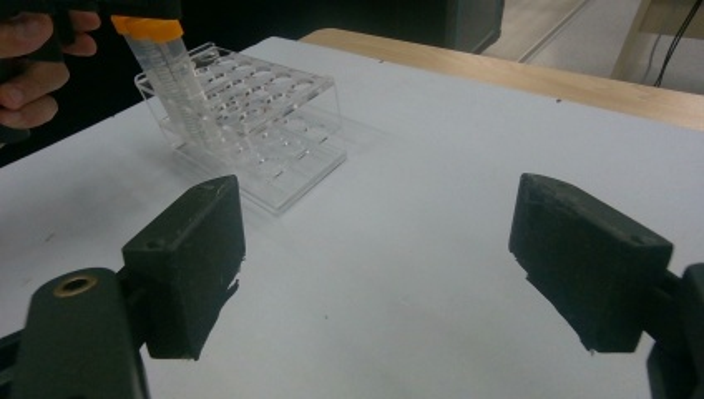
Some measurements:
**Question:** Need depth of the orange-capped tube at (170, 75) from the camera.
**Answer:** Roughly 0.262 metres.

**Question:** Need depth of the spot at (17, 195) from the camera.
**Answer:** Roughly 0.322 metres.

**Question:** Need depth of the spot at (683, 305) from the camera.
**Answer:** Roughly 0.061 metres.

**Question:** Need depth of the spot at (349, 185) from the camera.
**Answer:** Roughly 0.280 metres.

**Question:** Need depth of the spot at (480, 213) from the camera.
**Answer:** Roughly 0.244 metres.

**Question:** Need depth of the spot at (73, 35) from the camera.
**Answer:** Roughly 0.232 metres.

